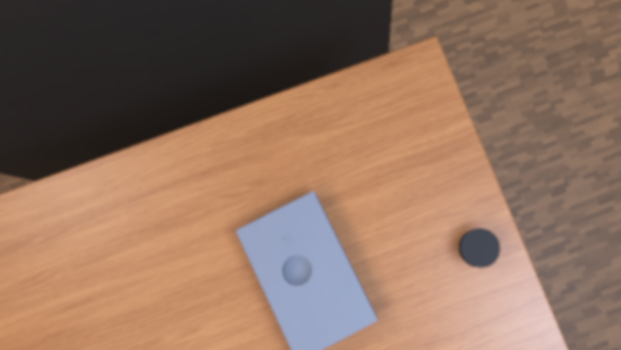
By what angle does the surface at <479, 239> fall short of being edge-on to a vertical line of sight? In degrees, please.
Approx. 89°.
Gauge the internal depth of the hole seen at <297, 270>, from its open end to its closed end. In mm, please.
Approx. 12 millimetres.
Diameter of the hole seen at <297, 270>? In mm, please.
Approx. 36 millimetres.
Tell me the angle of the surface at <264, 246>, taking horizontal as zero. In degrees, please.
Approx. 0°.
